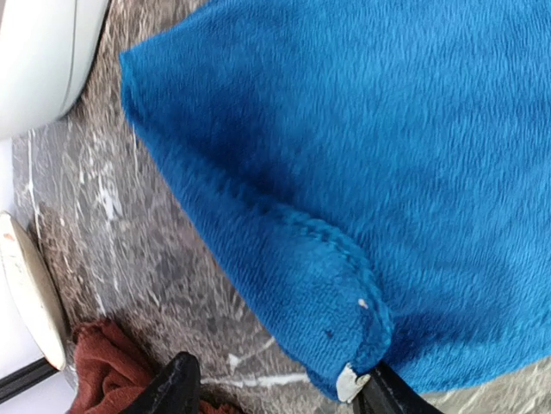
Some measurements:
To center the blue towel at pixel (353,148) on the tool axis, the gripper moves 2.3 cm right and 6.9 cm up.
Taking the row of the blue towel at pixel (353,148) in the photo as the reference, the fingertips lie below it.
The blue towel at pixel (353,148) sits 7.6 cm from the gripper's fingertips.
